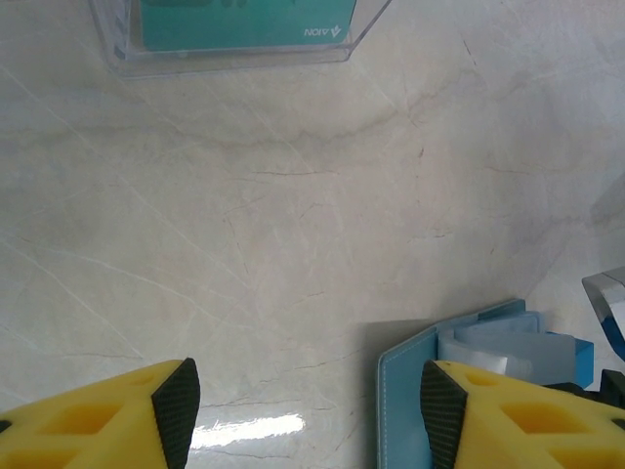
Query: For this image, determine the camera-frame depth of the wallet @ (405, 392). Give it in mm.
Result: 201
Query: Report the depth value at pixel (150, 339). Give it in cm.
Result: 14.0
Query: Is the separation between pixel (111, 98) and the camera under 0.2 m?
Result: Yep
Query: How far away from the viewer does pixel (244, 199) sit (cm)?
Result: 15.7
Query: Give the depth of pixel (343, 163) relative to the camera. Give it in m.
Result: 0.183
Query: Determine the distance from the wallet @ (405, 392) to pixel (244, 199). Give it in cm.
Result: 13.2
